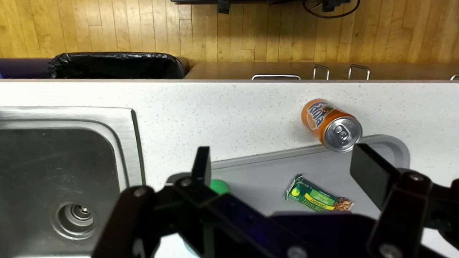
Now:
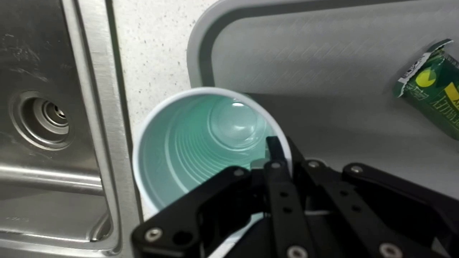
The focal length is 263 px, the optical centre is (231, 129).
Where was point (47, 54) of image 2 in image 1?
[85, 179]
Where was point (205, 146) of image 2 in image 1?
hidden
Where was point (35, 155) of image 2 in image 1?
[65, 245]
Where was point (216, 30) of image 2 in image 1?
hidden
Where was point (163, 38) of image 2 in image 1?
[165, 180]
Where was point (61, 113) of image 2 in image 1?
[87, 211]
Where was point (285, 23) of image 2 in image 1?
[226, 171]
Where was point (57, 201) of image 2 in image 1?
out of view
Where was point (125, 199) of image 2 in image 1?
out of view
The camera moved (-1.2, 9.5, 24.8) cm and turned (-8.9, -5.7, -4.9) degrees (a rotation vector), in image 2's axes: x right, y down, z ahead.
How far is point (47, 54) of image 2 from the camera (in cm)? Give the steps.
Same point in image 1: (85, 179)
Lens distortion: small
Corrected for the turn = (85, 179) rotated by (8.9, 5.7, 4.9) degrees = (117, 125)
Parallax in y = 125 - 54 = 71 px
Pixels from centre = 125 - 129 = -4 px
Depth = (focal length * move down - pixels from centre * move ahead) / parallax = (263 * 9.5 - (-4) * 24.8) / 71 = (2498.5 - (-99.2)) / 71 = 2597.7 / 71 = 36.6 cm
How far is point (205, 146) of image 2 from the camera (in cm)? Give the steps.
Same point in image 1: hidden, so can't triangulate
Depth by eye: about 24.3 cm
